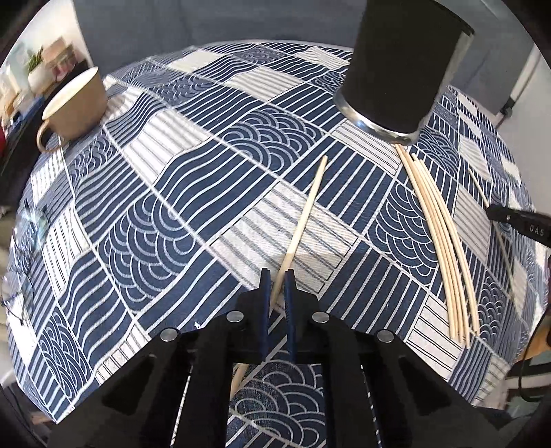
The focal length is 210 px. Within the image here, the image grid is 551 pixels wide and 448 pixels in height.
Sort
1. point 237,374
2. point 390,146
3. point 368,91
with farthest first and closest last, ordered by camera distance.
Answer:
point 390,146, point 368,91, point 237,374

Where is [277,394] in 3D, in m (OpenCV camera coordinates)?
(0.002, 0.104, 0.100)

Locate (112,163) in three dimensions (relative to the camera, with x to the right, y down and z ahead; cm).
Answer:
(-16.2, -6.1, 15.9)

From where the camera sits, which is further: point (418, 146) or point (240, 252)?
point (418, 146)

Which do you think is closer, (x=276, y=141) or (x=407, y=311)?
(x=407, y=311)

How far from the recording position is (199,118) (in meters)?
0.185

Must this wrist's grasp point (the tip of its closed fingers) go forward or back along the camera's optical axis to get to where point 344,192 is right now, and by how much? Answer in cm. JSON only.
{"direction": "forward", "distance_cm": 2.8}

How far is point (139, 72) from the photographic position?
23.8 cm

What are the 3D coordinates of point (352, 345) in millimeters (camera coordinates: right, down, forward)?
(27, 41, 61)

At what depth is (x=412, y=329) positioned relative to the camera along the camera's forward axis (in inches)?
4.65

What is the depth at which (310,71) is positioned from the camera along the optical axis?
240mm

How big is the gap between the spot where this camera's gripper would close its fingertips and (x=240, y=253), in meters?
0.028

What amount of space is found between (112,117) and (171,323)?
26.1 cm

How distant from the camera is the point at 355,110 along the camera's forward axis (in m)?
0.188

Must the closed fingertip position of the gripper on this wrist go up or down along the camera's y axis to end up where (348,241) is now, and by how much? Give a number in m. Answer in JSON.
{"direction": "up", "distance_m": 0.023}

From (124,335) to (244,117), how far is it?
0.213m

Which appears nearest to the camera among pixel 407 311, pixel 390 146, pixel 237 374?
pixel 237 374

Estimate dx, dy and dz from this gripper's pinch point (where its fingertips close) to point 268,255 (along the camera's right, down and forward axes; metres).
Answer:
(-0.003, -0.015, 0.005)

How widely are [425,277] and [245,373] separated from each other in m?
0.149

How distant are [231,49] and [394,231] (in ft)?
1.197

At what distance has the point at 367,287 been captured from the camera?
0.131 m

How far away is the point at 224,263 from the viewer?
5.18 inches

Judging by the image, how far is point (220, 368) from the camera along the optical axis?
5.2 cm

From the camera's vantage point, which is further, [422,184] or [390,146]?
[390,146]

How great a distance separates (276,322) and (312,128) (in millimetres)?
170

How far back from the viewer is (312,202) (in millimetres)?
153

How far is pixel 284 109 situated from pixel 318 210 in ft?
0.391
